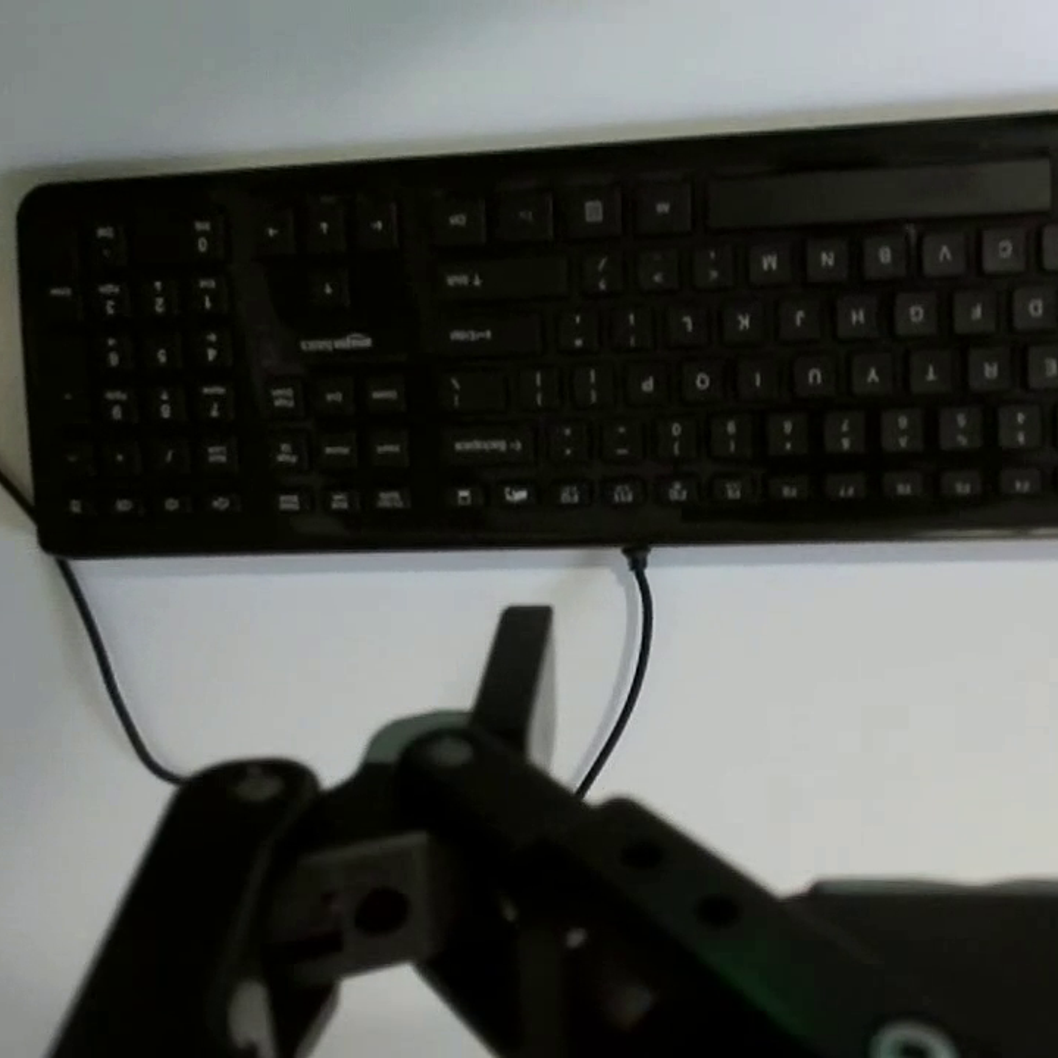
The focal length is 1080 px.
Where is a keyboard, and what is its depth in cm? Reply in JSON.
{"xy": [923, 328], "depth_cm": 35.5}
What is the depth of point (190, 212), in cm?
38.6
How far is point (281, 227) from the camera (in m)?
0.38
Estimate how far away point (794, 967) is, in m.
0.08
